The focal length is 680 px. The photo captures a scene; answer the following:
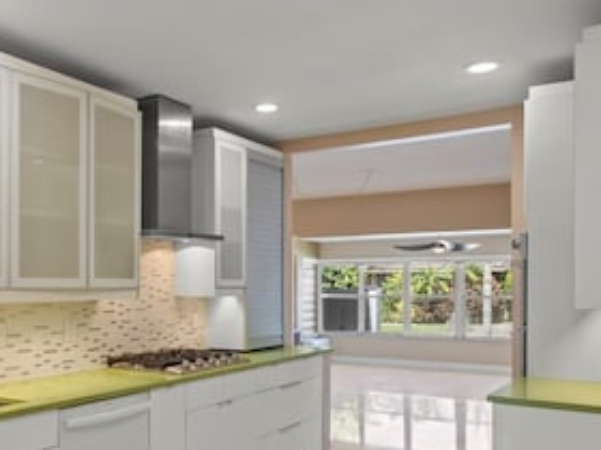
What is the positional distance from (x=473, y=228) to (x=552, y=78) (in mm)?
5595

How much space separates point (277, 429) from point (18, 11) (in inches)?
116

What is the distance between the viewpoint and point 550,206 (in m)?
3.70

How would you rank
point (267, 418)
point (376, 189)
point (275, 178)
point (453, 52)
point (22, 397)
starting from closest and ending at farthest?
point (22, 397)
point (453, 52)
point (267, 418)
point (275, 178)
point (376, 189)

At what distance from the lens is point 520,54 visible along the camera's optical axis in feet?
11.8

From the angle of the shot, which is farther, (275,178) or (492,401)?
(275,178)

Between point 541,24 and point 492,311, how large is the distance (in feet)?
26.3

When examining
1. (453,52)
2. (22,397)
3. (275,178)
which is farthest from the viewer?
(275,178)

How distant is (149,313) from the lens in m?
4.33

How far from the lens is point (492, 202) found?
943 centimetres

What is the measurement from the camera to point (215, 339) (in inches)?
193

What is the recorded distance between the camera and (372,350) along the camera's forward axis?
1125 centimetres

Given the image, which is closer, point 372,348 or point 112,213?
point 112,213

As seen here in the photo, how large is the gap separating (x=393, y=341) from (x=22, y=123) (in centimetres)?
888

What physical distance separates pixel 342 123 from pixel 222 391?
2120mm

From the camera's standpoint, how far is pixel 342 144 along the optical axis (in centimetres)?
525

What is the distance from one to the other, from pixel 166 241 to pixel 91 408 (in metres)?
1.52

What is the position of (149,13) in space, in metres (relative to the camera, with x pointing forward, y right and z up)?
(2.86, -0.65, 0.89)

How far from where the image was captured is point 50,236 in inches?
124

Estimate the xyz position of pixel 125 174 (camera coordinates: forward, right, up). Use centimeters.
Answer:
(369, -98, 28)

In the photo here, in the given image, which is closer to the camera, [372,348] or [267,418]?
[267,418]

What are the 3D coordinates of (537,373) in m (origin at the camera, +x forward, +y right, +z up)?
(3.68, 1.20, -0.78)

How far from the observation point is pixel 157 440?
3.30 meters
